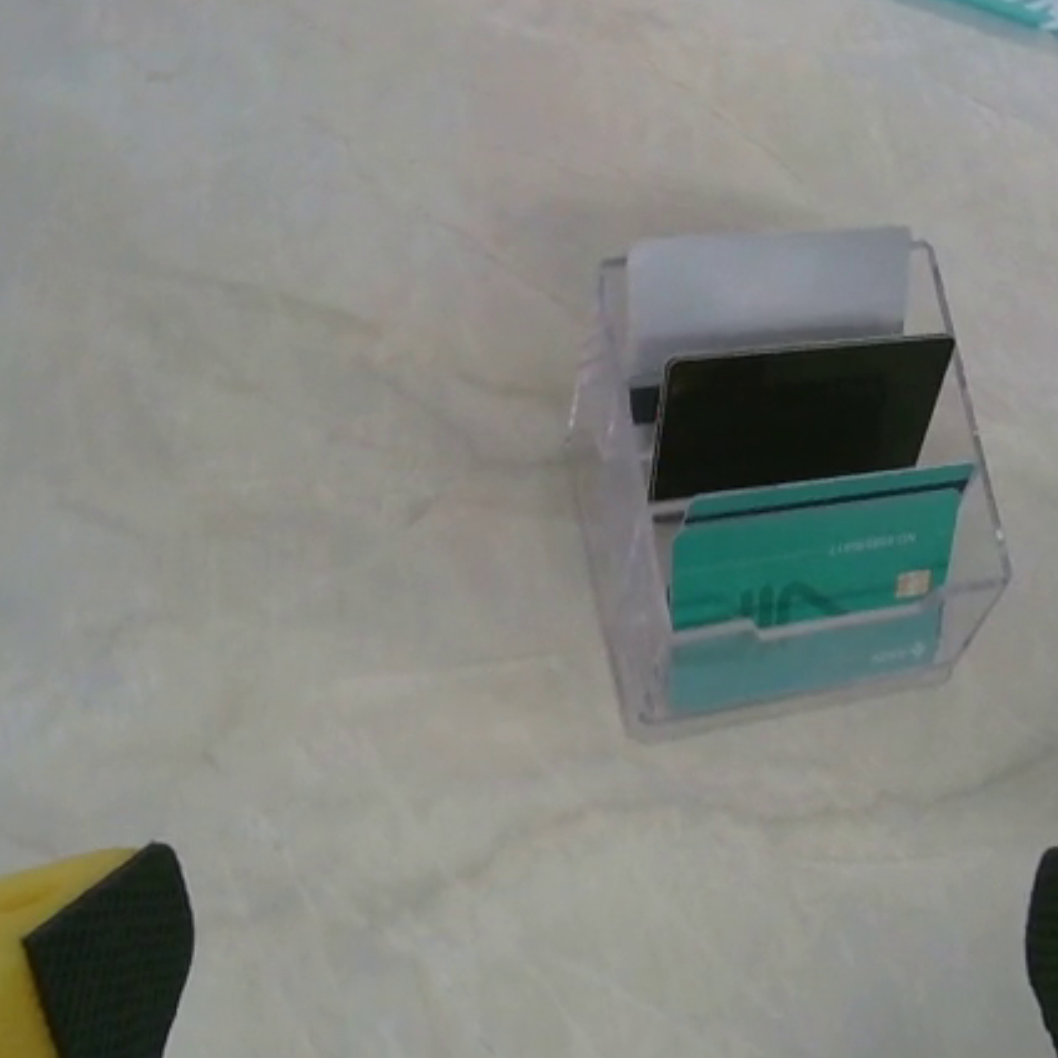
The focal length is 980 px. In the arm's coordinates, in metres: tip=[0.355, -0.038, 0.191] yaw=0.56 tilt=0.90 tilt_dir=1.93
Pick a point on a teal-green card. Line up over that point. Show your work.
Teal-green card: at (820, 558)
Spot straight below the gripper: (446, 945)
Gap right in the image ≈ 0.093 m
Gap up in the image ≈ 0.096 m
Image right, in the arm's axes = (cos(yaw), sin(yaw)) = (cos(0.56), sin(0.56)) = (0.847, 0.531)
Image up, in the arm's axes = (-sin(yaw), cos(yaw)) = (-0.531, 0.847)
Move = gap right * image right + gap up * image up = 0.093 * (0.847, 0.531) + 0.096 * (-0.531, 0.847) = (0.028, 0.131) m
Goal = tip + move = (0.355, -0.038) + (0.028, 0.131) = (0.383, 0.093) m
Distance to move = sqrt(0.028^2 + 0.131^2) = 0.134 m
Lined up before the move (within 0.02 m)? 0.134 >= 0.02, so no
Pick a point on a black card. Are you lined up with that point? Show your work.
Black card: at (805, 421)
Spot straight below the gripper: (446, 945)
Gap right in the image ≈ 0.087 m
Gap up in the image ≈ 0.132 m
Image right, in the arm's axes = (cos(yaw), sin(yaw)) = (cos(0.56), sin(0.56)) = (0.847, 0.531)
Image up, in the arm's axes = (-sin(yaw), cos(yaw)) = (-0.531, 0.847)
Move = gap right * image right + gap up * image up = 0.087 * (0.847, 0.531) + 0.132 * (-0.531, 0.847) = (0.004, 0.158) m
Goal = tip + move = (0.355, -0.038) + (0.004, 0.158) = (0.359, 0.120) m
Distance to move = sqrt(0.004^2 + 0.158^2) = 0.158 m
Lined up (within 0.02 m)? 0.158 >= 0.02, so no
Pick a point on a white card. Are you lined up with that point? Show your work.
White card: at (777, 285)
Spot straight below the gripper: (446, 945)
Gap right in the image ≈ 0.076 m
Gap up in the image ≈ 0.165 m
Image right, in the arm's axes = (cos(yaw), sin(yaw)) = (cos(0.56), sin(0.56)) = (0.847, 0.531)
Image up, in the arm's axes = (-sin(yaw), cos(yaw)) = (-0.531, 0.847)
Move = gap right * image right + gap up * image up = 0.076 * (0.847, 0.531) + 0.165 * (-0.531, 0.847) = (-0.023, 0.180) m
Goal = tip + move = (0.355, -0.038) + (-0.023, 0.180) = (0.332, 0.142) m
Distance to move = sqrt((-0.023)^2 + 0.180^2) = 0.181 m
Lined up (within 0.02 m)? 0.181 >= 0.02, so no
